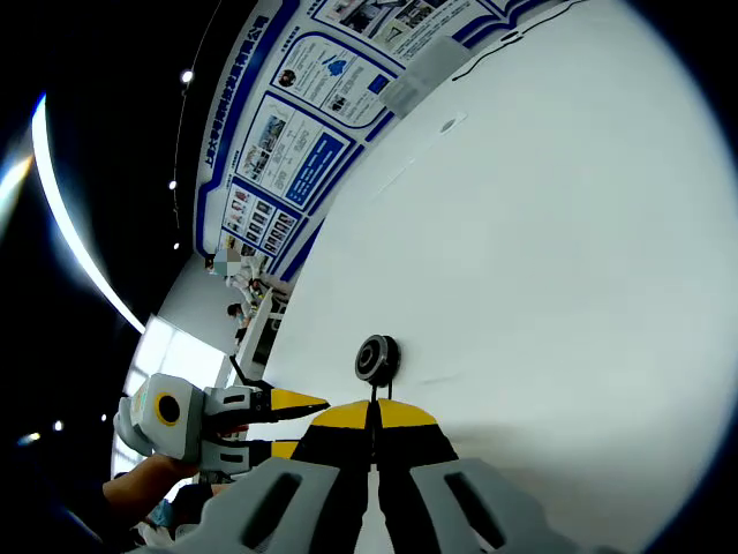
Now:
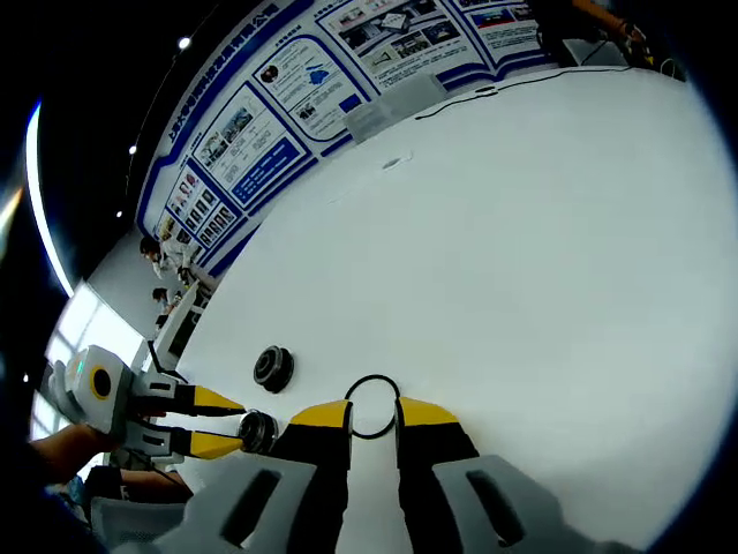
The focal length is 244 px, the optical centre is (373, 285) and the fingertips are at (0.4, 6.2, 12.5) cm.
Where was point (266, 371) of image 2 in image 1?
[371, 364]
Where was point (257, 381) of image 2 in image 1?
[361, 377]
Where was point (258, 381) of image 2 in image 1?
[362, 377]
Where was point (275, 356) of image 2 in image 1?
[378, 346]
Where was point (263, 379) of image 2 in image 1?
[368, 374]
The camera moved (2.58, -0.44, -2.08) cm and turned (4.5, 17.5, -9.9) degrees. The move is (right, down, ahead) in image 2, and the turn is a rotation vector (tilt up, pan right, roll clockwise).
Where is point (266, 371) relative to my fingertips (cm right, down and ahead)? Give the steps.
Same point in image 1: (371, 364)
Lens distortion: too large to triangulate
Depth by eye ~ 19.5 cm
Right of the camera ~ -9.6 cm
Down from the camera ~ 7.6 cm
Offset = (right, down, depth) - fingertips = (-9.6, 7.6, 19.5) - (0.4, 6.2, 12.5) = (-10.0, 1.4, 7.0) cm
Between the fingers? no
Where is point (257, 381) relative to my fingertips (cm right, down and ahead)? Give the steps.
Same point in image 1: (361, 377)
Lens distortion: too large to triangulate
Depth by eye ~ 19.3 cm
Right of the camera ~ -10.6 cm
Down from the camera ~ 8.7 cm
Offset = (right, down, depth) - fingertips = (-10.6, 8.7, 19.3) - (0.4, 6.2, 12.5) = (-11.0, 2.5, 6.8) cm
Between the fingers? no
